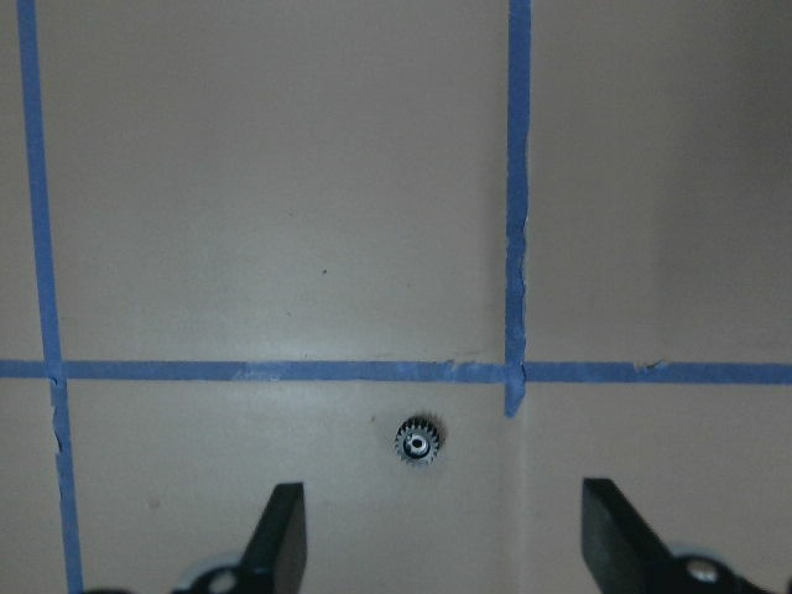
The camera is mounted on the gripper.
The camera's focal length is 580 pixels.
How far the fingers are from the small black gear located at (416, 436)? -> about 0.122 m
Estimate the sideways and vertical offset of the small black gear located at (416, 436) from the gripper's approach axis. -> left: 0.003 m and down: 0.024 m
